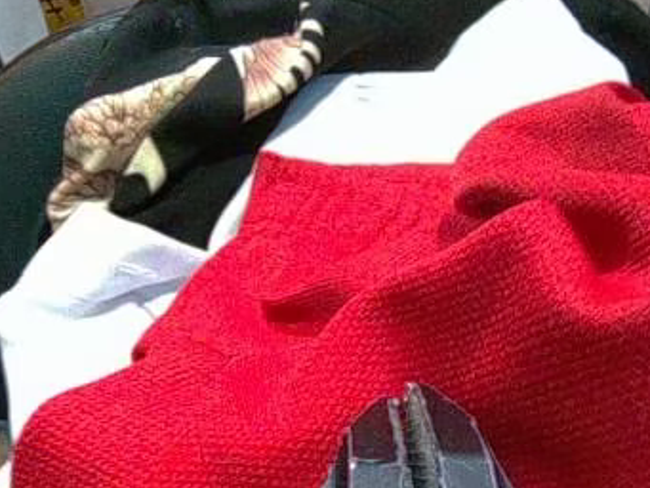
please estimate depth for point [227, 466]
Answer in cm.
11.1cm
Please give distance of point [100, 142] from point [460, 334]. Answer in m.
0.199m
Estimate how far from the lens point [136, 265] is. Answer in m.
0.261m
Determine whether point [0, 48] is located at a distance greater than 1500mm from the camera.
no
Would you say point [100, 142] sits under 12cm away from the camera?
no
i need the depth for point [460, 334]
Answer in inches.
4.3in
